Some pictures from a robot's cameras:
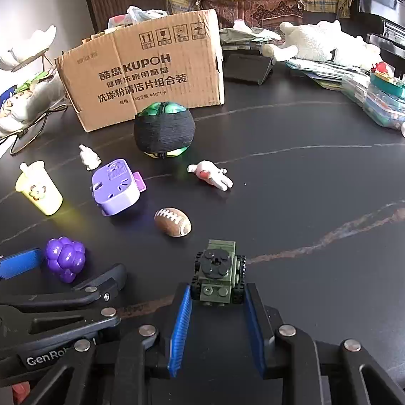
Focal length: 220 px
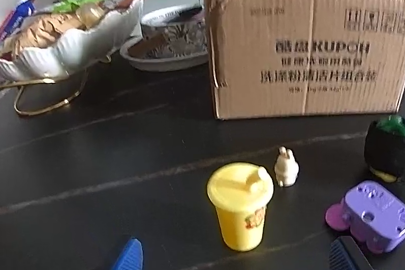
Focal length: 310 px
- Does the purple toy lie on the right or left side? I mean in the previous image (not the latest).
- left
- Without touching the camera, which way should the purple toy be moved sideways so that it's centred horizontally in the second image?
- left
